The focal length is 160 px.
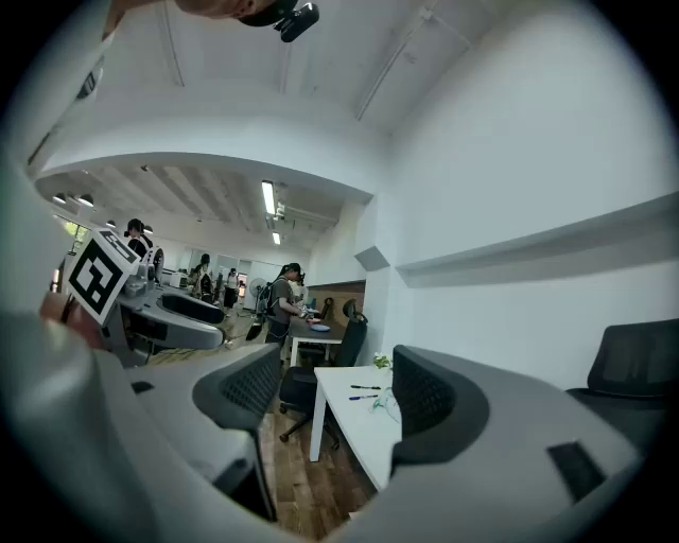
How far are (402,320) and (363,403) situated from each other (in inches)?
29.40

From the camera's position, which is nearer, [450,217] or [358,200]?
[450,217]

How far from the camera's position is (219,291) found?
13.108ft

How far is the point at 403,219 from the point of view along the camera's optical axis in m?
1.17

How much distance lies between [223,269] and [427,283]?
5145 millimetres

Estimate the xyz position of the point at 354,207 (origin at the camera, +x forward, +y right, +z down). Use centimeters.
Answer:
(248.7, 24.6, -97.7)

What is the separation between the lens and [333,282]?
2.84 m

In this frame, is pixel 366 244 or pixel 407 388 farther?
pixel 366 244

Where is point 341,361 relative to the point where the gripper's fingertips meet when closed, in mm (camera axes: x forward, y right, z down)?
(1094, 19, 711)

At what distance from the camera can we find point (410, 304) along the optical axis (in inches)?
46.06

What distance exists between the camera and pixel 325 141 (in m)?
1.27

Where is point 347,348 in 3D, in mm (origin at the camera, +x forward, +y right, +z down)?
(1211, 63, 651)

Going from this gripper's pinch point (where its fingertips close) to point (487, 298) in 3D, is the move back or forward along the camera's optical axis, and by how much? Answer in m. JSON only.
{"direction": "forward", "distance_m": 0.520}

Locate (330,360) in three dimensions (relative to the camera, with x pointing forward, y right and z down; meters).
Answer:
(2.445, -0.152, 1.536)

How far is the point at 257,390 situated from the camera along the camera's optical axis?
0.06m

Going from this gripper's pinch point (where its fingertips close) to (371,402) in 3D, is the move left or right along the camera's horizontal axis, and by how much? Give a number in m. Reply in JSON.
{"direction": "right", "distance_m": 0.142}

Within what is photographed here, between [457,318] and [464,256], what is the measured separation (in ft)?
1.16

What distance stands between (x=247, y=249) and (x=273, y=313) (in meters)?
3.46

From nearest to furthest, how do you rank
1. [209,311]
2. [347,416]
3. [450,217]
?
[209,311], [347,416], [450,217]

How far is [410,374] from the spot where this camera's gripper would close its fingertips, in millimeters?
58

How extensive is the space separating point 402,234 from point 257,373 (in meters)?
1.25

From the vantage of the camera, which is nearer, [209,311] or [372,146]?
[209,311]

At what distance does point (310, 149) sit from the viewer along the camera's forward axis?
3.989ft

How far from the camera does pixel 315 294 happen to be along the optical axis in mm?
4835

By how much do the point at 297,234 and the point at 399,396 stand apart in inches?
195.79

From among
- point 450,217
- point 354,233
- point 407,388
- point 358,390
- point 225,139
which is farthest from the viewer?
point 354,233

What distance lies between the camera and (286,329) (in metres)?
1.87
